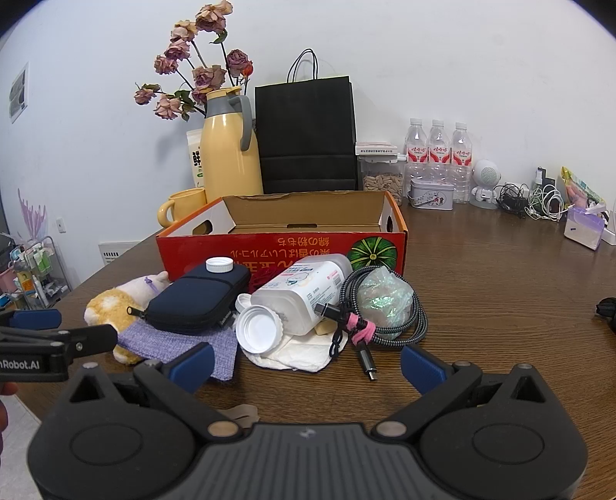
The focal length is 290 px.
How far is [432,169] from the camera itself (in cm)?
66.3

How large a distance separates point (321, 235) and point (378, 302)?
0.11 metres

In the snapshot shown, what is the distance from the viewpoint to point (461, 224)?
1.748 feet

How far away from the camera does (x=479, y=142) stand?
631mm

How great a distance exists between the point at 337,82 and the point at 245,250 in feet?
1.65

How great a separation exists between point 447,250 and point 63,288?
6.742 feet

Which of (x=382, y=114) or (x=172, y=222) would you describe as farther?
(x=382, y=114)

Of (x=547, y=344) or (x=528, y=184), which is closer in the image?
(x=547, y=344)

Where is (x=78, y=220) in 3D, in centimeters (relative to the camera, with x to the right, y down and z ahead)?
(-120.5, -30.1, 111.7)

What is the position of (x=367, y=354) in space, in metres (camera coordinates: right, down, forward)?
(0.048, 0.063, 0.225)

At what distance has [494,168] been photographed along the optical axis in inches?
23.75

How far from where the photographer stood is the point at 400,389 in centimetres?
20.5

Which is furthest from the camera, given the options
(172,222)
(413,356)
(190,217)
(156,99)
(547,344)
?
(156,99)

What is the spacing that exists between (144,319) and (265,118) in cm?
62.3

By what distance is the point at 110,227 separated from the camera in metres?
1.08

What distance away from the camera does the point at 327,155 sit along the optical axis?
2.159 ft

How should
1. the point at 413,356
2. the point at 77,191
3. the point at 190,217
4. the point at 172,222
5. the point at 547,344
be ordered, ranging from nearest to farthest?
the point at 413,356
the point at 547,344
the point at 190,217
the point at 172,222
the point at 77,191

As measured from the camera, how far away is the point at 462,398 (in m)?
0.07

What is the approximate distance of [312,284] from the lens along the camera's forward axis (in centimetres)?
24.2

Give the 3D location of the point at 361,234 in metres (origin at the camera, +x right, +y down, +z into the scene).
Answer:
(0.058, -0.047, 0.307)

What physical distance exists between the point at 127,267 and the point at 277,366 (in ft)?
1.30

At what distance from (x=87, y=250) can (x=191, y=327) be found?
58.05 inches

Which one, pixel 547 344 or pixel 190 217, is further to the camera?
pixel 190 217
